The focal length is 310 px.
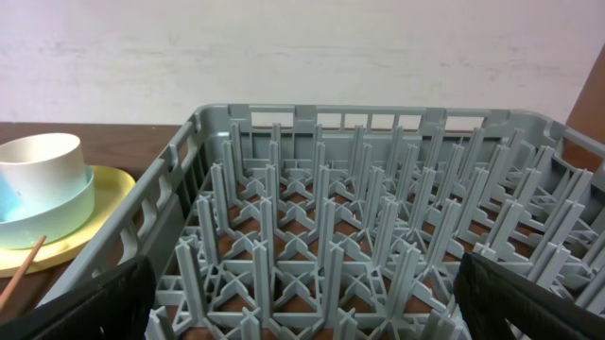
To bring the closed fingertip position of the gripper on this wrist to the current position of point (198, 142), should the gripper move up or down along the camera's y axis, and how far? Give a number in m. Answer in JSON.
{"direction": "up", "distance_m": 0.070}

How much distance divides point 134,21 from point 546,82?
2.437 feet

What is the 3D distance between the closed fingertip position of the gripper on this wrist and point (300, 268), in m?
0.206

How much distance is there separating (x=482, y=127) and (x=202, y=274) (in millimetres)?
426

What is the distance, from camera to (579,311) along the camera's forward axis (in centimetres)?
6.1

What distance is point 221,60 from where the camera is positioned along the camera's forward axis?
1.790ft

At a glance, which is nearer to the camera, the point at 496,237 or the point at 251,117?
the point at 496,237

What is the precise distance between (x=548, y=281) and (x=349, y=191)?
22.6 cm

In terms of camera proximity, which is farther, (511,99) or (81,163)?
(511,99)

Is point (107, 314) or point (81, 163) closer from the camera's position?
point (107, 314)

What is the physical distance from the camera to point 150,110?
1.942 ft

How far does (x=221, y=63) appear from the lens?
0.549 meters

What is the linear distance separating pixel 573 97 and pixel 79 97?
36.91 inches

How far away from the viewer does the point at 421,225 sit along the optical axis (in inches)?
13.30

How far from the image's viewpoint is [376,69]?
55.2 cm

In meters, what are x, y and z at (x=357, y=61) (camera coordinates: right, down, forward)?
(0.103, -0.191, 0.546)

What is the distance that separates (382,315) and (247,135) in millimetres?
294

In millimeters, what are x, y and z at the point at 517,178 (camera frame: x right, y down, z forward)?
(309, 13, 431)

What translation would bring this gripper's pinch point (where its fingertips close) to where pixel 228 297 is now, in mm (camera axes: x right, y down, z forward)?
(-62, 77, 170)

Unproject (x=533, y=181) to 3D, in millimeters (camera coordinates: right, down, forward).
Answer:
(245, 14, 318)

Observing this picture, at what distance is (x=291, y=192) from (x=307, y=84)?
0.814 ft

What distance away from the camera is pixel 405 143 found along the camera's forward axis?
435 millimetres

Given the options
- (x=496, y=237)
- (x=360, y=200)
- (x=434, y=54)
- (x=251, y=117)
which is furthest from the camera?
(x=434, y=54)

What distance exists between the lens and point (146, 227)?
265 millimetres

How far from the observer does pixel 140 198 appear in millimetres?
250

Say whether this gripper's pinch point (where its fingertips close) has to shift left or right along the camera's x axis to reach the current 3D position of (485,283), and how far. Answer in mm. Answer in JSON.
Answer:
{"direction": "right", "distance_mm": 48}

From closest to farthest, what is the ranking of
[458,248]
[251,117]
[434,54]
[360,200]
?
[458,248], [360,200], [251,117], [434,54]
